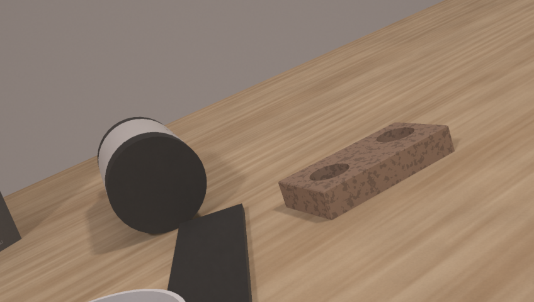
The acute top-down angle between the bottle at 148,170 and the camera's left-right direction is 72 degrees.
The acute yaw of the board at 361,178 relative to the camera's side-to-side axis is 31 degrees.
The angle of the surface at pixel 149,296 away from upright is 0 degrees.
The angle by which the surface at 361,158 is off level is 0 degrees.
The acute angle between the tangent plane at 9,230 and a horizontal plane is 90 degrees.
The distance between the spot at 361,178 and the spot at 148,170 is 4 inches.
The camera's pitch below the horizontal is 15 degrees.
